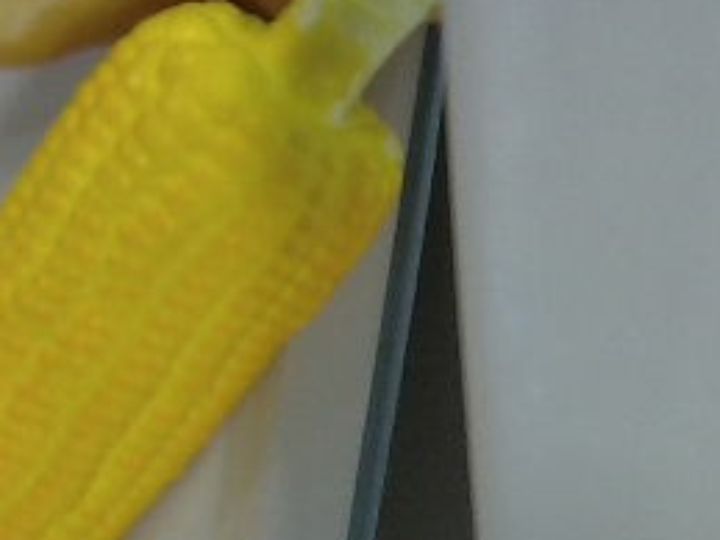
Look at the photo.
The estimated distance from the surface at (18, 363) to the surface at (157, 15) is 0.065 meters.
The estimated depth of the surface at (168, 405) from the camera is 0.236 meters.
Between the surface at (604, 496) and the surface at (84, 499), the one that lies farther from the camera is the surface at (84, 499).
